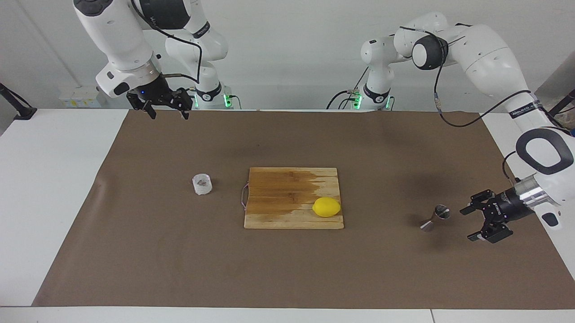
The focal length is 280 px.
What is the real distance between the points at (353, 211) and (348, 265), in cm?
18.7
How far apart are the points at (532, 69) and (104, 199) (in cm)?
254.2
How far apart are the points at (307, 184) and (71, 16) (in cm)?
160.7
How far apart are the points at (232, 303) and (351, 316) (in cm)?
33.8
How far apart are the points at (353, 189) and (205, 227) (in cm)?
53.4
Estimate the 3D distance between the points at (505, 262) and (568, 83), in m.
2.168
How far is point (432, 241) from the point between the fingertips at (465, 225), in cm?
12.6
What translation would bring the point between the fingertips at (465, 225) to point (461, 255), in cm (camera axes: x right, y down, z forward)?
2.7, 11.1, 6.2
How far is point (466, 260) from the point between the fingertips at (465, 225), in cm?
14.1
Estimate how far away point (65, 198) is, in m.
0.968
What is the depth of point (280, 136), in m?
1.161
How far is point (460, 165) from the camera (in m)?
1.078
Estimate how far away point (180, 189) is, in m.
0.998
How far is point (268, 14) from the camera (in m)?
1.518
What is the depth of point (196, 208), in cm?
95.7
